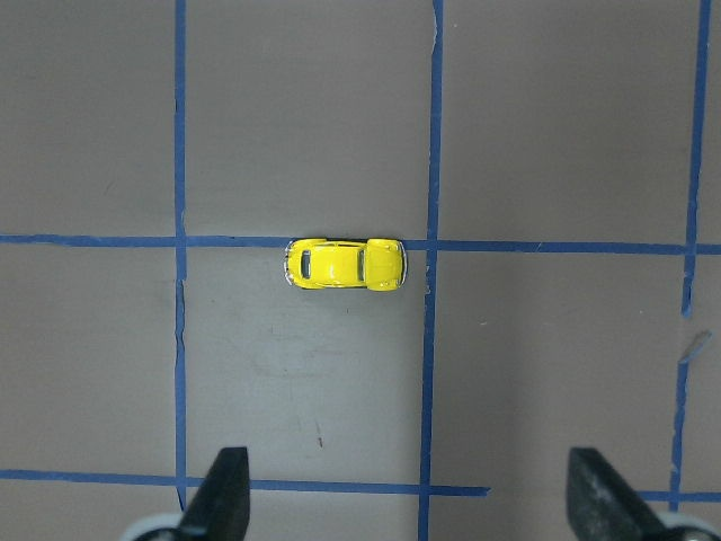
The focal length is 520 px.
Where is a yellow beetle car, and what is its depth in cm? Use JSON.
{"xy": [319, 264], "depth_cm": 46.2}
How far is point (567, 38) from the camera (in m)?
0.477
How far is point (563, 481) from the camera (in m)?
0.507
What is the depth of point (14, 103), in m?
0.499
